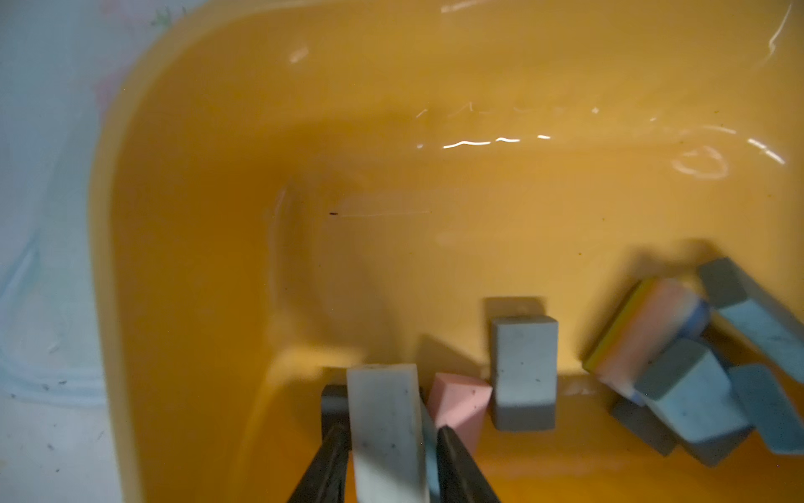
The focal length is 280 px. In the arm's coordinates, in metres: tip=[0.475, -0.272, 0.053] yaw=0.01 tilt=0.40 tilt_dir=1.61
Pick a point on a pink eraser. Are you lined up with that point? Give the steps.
Pink eraser: at (459, 397)
Where the gripper would land: (395, 423)
Gap right in the picture ≈ 0.025 m
Gap up in the picture ≈ -0.001 m
Picture right, in the arm's axes = (cos(yaw), sin(yaw)) = (cos(0.01), sin(0.01)) = (1.000, 0.010)
Picture up, in the arm's axes = (-sin(yaw), cos(yaw)) = (-0.010, 1.000)
Move = gap right * picture right + gap up * picture up = 0.025 * (1.000, 0.010) + (-0.001) * (-0.010, 1.000) = (0.025, -0.001) m
New position = tip + move = (0.475, -0.272) + (0.025, -0.001) = (0.500, -0.273) m
Length of the move = sqrt(0.025^2 + (-0.001)^2) = 0.025 m
Lined up (within 0.02 m)? 0.025 >= 0.02, so no
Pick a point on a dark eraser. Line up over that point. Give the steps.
Dark eraser: at (635, 416)
Where the gripper would land: (395, 423)
Gap right in the picture ≈ 0.099 m
Gap up in the picture ≈ -0.010 m (as if seen from straight overhead; perspective puts the point's pixel above the landing spot)
Picture right, in the arm's axes = (cos(yaw), sin(yaw)) = (cos(0.01), sin(0.01)) = (1.000, 0.010)
Picture up, in the arm's axes = (-sin(yaw), cos(yaw)) = (-0.010, 1.000)
Move = gap right * picture right + gap up * picture up = 0.099 * (1.000, 0.010) + (-0.010) * (-0.010, 1.000) = (0.099, -0.009) m
New position = tip + move = (0.475, -0.272) + (0.099, -0.009) = (0.574, -0.281) m
Length of the move = sqrt(0.099^2 + (-0.009)^2) = 0.099 m
Lined up already (within 0.02 m)? 0.099 >= 0.02, so no
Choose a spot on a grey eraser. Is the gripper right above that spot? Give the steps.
Grey eraser: at (523, 338)
Where the gripper would land: (395, 423)
Gap right in the picture ≈ 0.051 m
Gap up in the picture ≈ 0.021 m
Picture right, in the arm's axes = (cos(yaw), sin(yaw)) = (cos(0.01), sin(0.01)) = (1.000, 0.010)
Picture up, in the arm's axes = (-sin(yaw), cos(yaw)) = (-0.010, 1.000)
Move = gap right * picture right + gap up * picture up = 0.051 * (1.000, 0.010) + 0.021 * (-0.010, 1.000) = (0.051, 0.022) m
New position = tip + move = (0.475, -0.272) + (0.051, 0.022) = (0.526, -0.250) m
Length of the move = sqrt(0.051^2 + 0.022^2) = 0.056 m
Lined up (within 0.02 m)? 0.056 >= 0.02, so no
